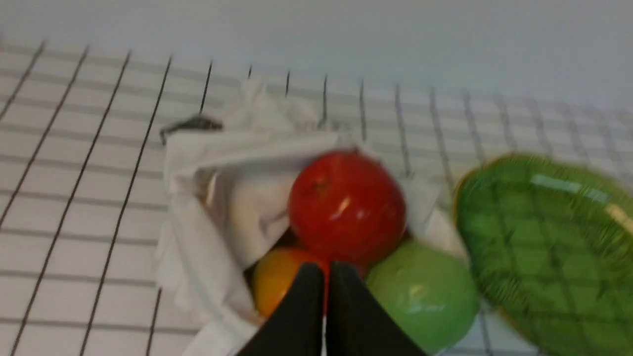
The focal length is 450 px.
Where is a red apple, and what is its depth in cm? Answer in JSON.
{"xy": [346, 200], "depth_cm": 27.5}
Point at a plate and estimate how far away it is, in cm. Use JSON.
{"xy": [544, 211], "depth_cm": 49.2}
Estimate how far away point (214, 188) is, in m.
0.276
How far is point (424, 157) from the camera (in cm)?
50.8
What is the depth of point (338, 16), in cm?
51.5
